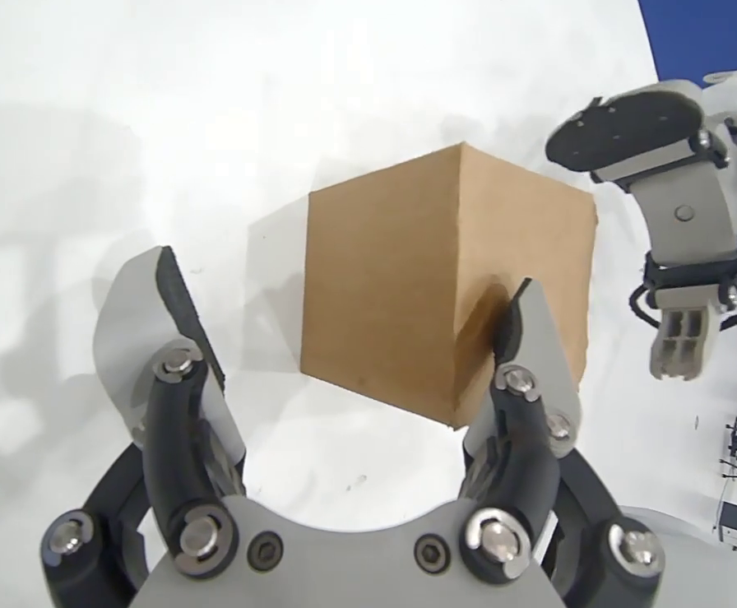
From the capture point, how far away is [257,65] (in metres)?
0.15

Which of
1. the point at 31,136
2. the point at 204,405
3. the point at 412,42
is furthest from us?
the point at 412,42

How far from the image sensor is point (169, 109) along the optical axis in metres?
0.13

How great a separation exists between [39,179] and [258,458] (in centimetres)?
12.8

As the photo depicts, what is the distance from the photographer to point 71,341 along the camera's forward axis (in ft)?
0.38

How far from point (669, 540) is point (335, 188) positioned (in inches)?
20.07

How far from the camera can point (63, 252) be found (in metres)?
0.11

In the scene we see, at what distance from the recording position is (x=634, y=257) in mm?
444

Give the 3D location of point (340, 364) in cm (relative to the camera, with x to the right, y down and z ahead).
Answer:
(-1.1, 2.3, 15.3)

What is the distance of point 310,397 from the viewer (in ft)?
0.59

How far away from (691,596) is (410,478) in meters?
0.34

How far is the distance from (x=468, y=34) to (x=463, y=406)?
23.1 cm

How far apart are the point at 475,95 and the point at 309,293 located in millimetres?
173

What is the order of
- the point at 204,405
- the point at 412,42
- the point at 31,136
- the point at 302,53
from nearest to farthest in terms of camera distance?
the point at 204,405 → the point at 31,136 → the point at 302,53 → the point at 412,42

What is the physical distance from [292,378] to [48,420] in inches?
3.45

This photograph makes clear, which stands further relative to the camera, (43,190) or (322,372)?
(322,372)

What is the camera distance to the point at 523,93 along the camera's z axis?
27.7 centimetres

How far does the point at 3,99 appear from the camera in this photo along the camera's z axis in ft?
0.33

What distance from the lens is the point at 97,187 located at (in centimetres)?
11.8

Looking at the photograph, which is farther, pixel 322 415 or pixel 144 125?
pixel 322 415

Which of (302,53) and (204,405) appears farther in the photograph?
(302,53)

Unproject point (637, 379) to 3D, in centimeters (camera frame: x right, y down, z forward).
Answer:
(32.1, 9.0, 48.3)

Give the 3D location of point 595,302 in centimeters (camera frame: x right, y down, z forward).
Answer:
(21.3, -0.2, 37.7)
